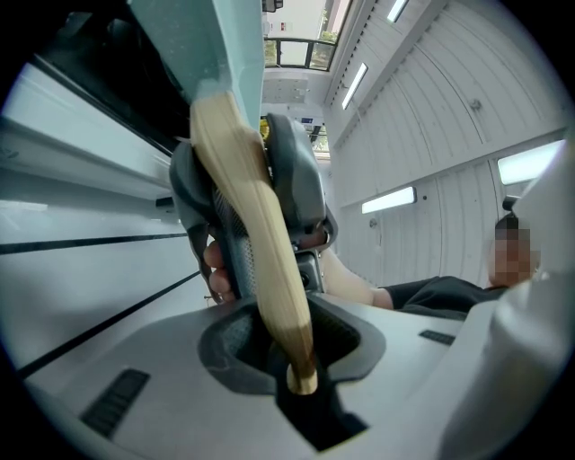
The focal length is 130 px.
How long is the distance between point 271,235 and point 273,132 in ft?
0.18

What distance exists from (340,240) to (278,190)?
11.783 ft

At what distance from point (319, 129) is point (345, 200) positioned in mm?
2635

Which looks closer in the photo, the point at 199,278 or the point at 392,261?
the point at 199,278

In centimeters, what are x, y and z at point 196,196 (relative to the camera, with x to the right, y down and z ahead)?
(-5.0, -1.8, 6.4)

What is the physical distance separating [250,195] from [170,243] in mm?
185

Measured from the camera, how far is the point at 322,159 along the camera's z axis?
362.4cm

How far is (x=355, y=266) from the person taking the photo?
284.8 cm

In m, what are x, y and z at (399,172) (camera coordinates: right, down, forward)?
(1.678, -0.853, 1.626)

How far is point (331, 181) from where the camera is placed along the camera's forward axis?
144.28 inches

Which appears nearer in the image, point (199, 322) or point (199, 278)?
point (199, 322)

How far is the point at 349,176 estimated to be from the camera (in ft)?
9.44

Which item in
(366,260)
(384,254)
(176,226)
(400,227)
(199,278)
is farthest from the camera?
(366,260)

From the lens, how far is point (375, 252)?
7.343 ft

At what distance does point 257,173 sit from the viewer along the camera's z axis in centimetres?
6.5

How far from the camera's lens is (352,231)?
2.90 m

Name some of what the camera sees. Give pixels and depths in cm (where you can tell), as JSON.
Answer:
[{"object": "pan", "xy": [193, 46]}, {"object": "handle", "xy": [261, 243], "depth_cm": 6.6}]

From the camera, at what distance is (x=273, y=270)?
6.5 cm
